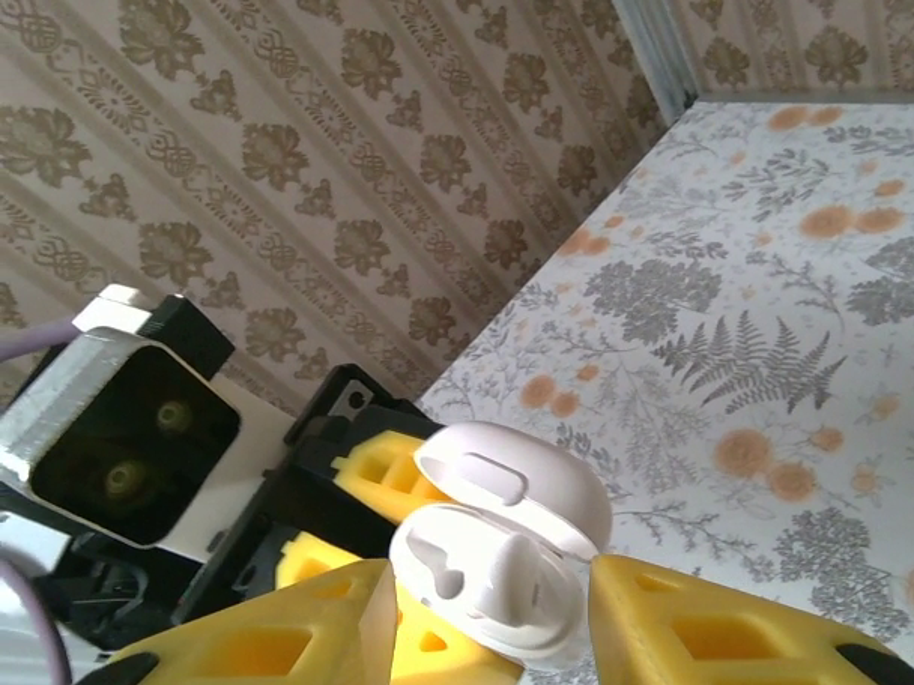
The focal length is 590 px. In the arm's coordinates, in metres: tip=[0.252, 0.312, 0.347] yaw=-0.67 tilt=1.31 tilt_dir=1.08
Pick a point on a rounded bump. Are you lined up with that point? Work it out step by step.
Rounded bump: pixel (514, 579)
Where the gripper would land if it went straight down: (561, 632)
Gap right in the image ~ -0.005 m
Gap up in the image ~ 0.009 m
Image right, in the arm's axes = (cos(yaw), sin(yaw)) = (cos(-0.67), sin(-0.67)) = (0.784, -0.621)
Image up, in the arm's axes = (-sin(yaw), cos(yaw)) = (0.621, 0.784)
Move = gap right * image right + gap up * image up = -0.005 * (0.784, -0.621) + 0.009 * (0.621, 0.784) = (0.002, 0.010) m
Goal = tip + move = (0.252, 0.312) + (0.002, 0.010) = (0.254, 0.322) m
Length of the move = sqrt(0.002**2 + 0.010**2) = 0.010 m
Lined up (within 0.02 m)? 0.010 < 0.02, so yes
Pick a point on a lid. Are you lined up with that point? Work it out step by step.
Lid: pixel (519, 478)
Where the gripper would land if it went straight down: (561, 632)
Gap right in the image ~ 0.004 m
Gap up in the image ~ 0.021 m
Image right, in the arm's axes = (cos(yaw), sin(yaw)) = (cos(-0.67), sin(-0.67)) = (0.784, -0.621)
Image up, in the arm's axes = (-sin(yaw), cos(yaw)) = (0.621, 0.784)
Move = gap right * image right + gap up * image up = 0.004 * (0.784, -0.621) + 0.021 * (0.621, 0.784) = (0.016, 0.014) m
Goal = tip + move = (0.252, 0.312) + (0.016, 0.014) = (0.268, 0.326) m
Length of the move = sqrt(0.016**2 + 0.014**2) = 0.021 m
Lined up (within 0.02 m)? 0.021 >= 0.02, so no
